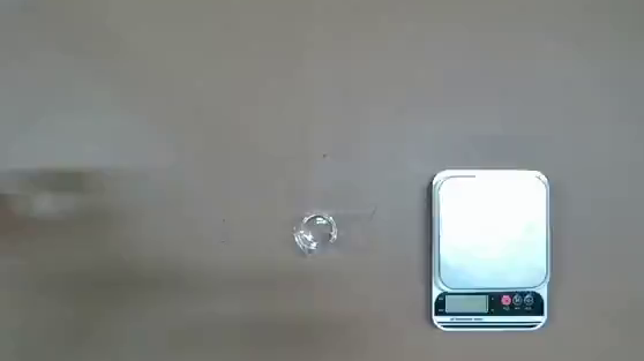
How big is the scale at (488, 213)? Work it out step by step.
Physical span ≈ 20.2 cm
Opposite edges: (491, 170), (491, 330)
Apparent span = 330 − 170 = 160 px
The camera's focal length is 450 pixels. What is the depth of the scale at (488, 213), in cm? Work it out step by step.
Distance = focal length × physical span ÷ apparent span = 450 × 20.2 ÷ 160 = 56.8 cm
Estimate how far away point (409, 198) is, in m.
0.579
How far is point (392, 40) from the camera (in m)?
0.573
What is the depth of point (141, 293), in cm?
57.7
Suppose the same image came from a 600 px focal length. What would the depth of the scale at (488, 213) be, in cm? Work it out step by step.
Distance = focal length × physical span ÷ apparent span = 600 × 20.2 ÷ 160 = 75.8 cm
